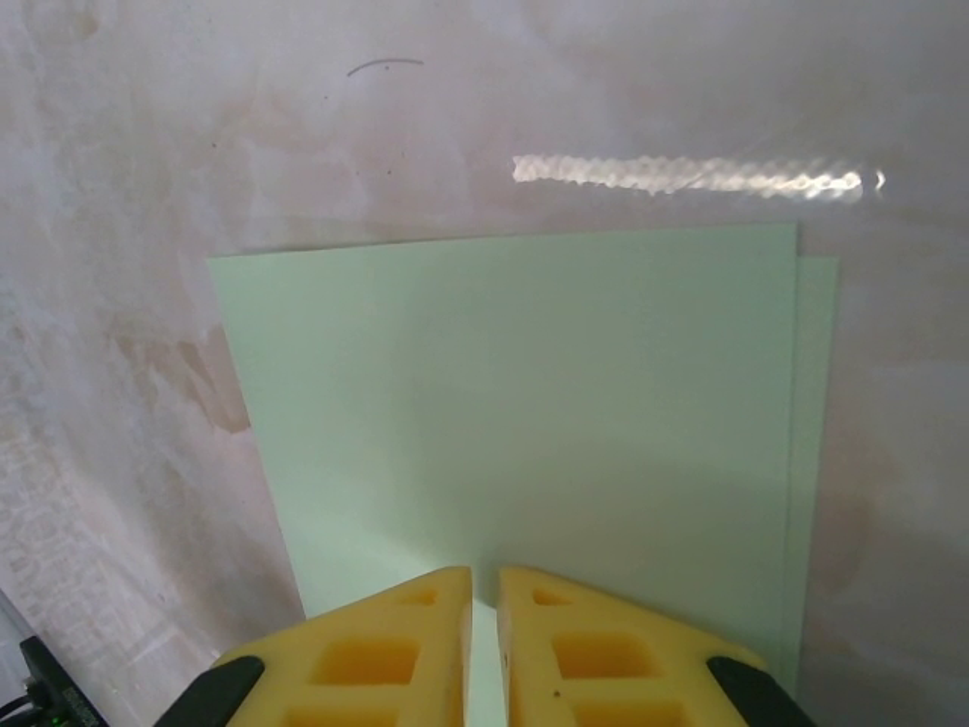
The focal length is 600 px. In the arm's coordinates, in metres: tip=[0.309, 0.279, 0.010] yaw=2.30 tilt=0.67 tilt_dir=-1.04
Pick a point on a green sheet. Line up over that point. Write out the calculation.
Green sheet: pixel (563, 405)
Where the gripper would land: (496, 588)
Gap right in the picture ≈ 0.011 m
Gap up in the picture ≈ 0.035 m
Picture right, in the arm's axes = (cos(yaw), sin(yaw)) = (cos(2.30), sin(2.30)) = (-0.666, 0.746)
Picture up, in the arm's axes = (-sin(yaw), cos(yaw)) = (-0.746, -0.666)
Move = gap right × picture right + gap up × picture up = 0.011 × (-0.666, 0.746) + 0.035 × (-0.746, -0.666) = (-0.033, -0.015) m
Target = tip + move = (0.309, 0.279) + (-0.033, -0.015) = (0.276, 0.264) m
Distance to move = √((-0.033)² + (-0.015)²) = 0.036 m
Already lined up (within 0.02 m)? 0.036 ≥ 0.02, so no
